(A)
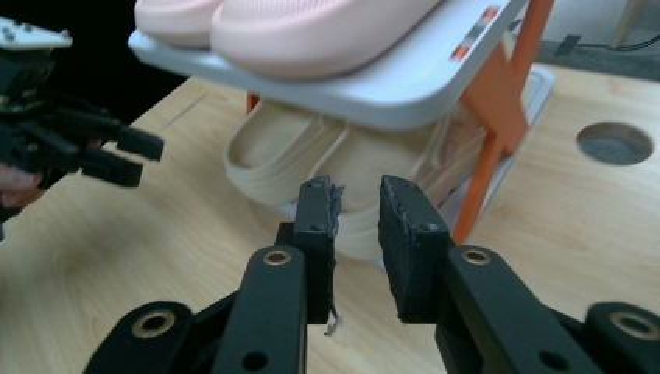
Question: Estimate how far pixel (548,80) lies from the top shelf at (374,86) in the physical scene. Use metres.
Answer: 0.281 m

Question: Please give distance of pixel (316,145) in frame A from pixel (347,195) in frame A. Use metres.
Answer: 0.061 m

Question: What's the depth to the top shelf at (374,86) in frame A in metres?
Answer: 0.131 m

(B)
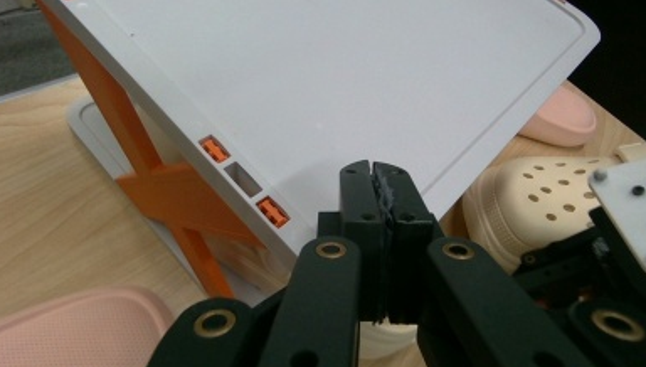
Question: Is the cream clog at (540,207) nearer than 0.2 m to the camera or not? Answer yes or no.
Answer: no

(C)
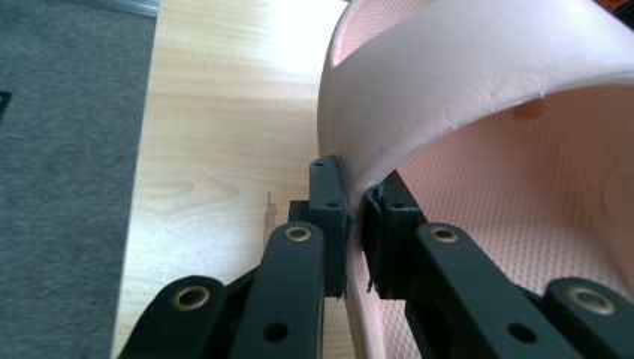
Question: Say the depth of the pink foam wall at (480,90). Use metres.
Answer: 0.080 m

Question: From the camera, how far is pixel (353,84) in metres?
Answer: 0.107 m

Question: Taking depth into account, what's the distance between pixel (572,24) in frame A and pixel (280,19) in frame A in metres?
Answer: 1.714 m

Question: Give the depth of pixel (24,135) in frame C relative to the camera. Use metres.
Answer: 0.758 m

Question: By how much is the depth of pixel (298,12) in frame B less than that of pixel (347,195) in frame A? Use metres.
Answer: 0.110 m

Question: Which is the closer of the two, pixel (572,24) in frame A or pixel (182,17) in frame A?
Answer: pixel (182,17) in frame A

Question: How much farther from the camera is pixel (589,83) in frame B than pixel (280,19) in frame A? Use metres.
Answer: 0.492 m

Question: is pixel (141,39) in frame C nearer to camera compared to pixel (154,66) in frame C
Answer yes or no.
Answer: no

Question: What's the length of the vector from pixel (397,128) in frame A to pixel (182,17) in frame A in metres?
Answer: 0.132 m

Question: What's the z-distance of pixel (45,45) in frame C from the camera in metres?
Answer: 0.860 m

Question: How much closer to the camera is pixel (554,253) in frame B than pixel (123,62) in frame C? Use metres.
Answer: 0.696 m

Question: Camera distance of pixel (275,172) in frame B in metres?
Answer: 0.114 m

